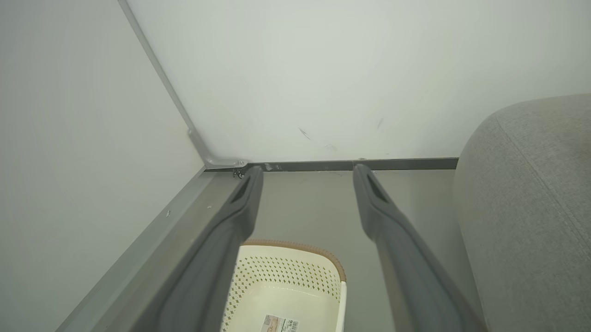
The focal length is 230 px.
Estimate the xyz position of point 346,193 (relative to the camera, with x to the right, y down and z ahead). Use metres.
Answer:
(0.183, 0.101, 0.802)

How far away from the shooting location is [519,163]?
30.1 cm

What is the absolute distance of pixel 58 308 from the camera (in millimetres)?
537

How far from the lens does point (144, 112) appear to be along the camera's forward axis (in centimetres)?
78.8

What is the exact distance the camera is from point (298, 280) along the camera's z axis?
1.862ft

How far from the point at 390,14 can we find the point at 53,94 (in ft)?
2.890

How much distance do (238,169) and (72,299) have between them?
2.147 ft

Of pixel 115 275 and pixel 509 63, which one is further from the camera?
pixel 115 275

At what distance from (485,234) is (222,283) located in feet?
1.385

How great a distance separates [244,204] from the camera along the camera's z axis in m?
0.090

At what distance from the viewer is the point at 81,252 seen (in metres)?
0.596

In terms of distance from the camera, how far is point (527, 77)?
54.8 cm

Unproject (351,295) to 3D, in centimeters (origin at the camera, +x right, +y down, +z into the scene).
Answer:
(13.5, 31.5, 54.1)

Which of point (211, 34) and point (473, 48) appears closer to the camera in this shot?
point (473, 48)

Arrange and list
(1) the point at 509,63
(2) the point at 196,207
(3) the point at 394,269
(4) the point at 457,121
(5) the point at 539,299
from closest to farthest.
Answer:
(3) the point at 394,269
(5) the point at 539,299
(1) the point at 509,63
(4) the point at 457,121
(2) the point at 196,207

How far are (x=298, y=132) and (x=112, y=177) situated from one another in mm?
620

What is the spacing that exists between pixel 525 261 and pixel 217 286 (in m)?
0.351

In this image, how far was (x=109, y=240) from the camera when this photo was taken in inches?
26.20

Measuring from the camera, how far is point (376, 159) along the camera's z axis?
835mm

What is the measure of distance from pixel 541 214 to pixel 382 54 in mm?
519

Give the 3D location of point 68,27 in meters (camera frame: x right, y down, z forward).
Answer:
(-0.619, -0.375, 0.580)

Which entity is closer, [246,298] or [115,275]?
[246,298]

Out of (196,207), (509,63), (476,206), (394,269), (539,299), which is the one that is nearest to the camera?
(394,269)
